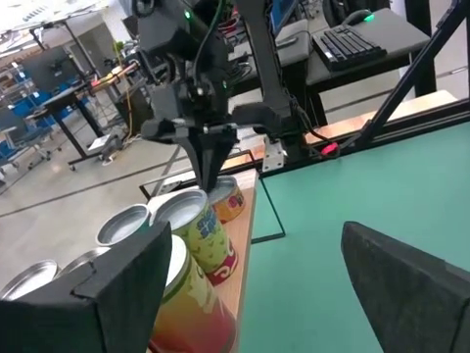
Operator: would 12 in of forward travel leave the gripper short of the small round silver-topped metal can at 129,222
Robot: nope
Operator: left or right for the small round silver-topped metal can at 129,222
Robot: My answer: left.
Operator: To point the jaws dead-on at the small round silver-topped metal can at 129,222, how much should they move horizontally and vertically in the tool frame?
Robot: It's 4.8 in to the left and 4.4 in down.
